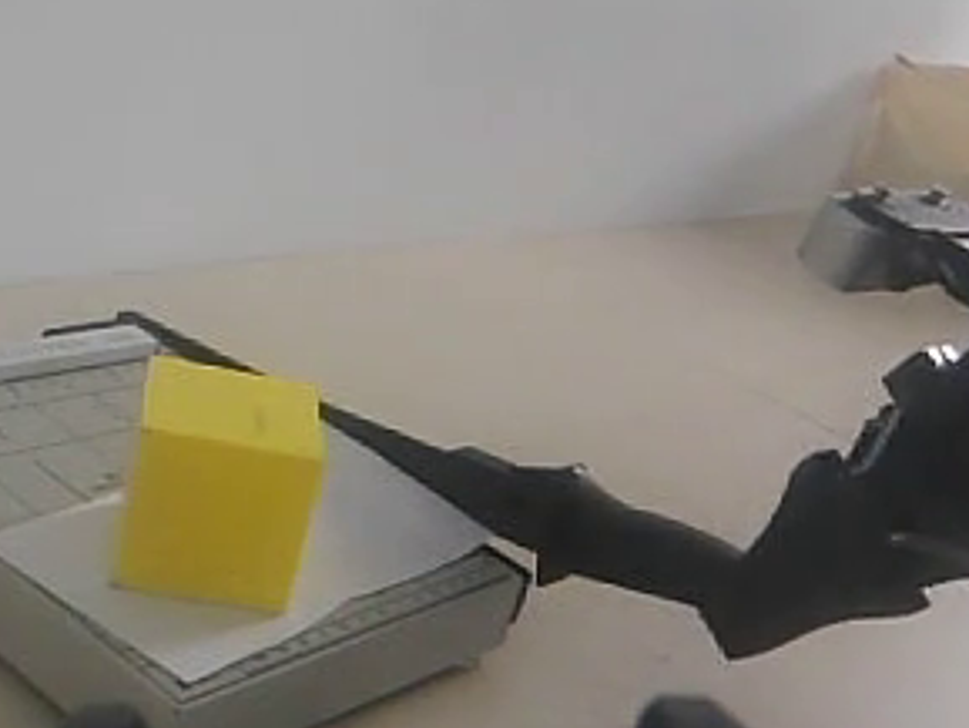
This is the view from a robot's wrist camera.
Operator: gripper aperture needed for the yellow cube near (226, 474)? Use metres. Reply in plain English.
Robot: For the yellow cube near (226, 474), the width is 0.061 metres.
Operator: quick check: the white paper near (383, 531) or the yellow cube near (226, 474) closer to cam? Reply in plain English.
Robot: From the camera's viewpoint, the closer of the white paper near (383, 531) and the yellow cube near (226, 474) is the yellow cube.
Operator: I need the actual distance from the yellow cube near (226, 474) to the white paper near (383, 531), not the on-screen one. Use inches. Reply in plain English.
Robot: Measured in 3D, the distance from the yellow cube near (226, 474) to the white paper near (383, 531) is 4.4 inches.
